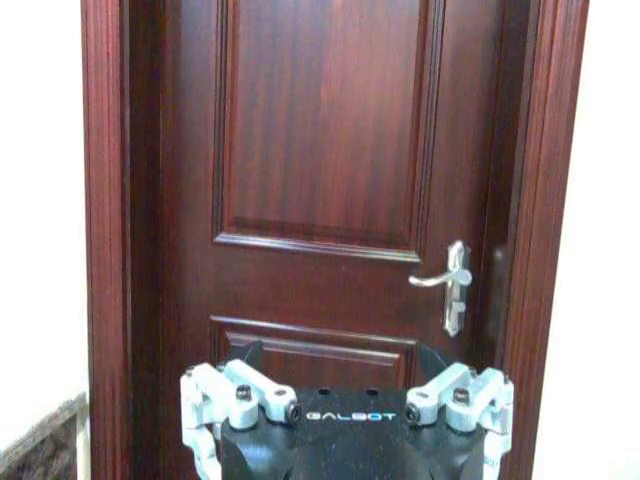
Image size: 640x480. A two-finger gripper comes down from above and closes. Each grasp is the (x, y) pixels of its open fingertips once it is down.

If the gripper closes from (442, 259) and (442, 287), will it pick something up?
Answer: Yes

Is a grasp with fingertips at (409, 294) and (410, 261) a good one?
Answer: No

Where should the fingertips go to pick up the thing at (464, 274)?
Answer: [[435, 264], [435, 287]]

